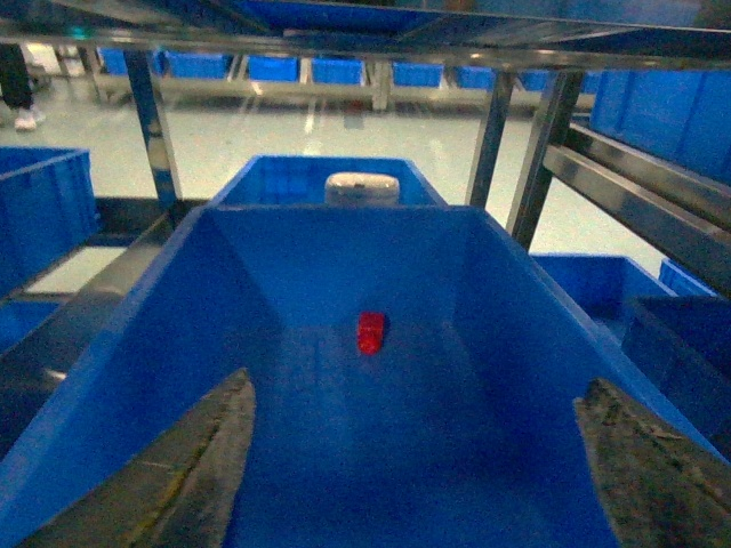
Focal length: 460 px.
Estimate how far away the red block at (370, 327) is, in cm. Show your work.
True size: about 5.7 cm
Opposite edges: (369, 354), (372, 312)
Size in pixels = sqrt((372 - 369)^2 + (354 - 312)^2) = 42 px
Distance = focal length * true size / size in pixels = 460 * 5.7 / 42 = 62.4 cm
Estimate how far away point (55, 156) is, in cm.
92.6
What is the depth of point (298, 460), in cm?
43.4
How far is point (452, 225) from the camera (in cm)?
58.6
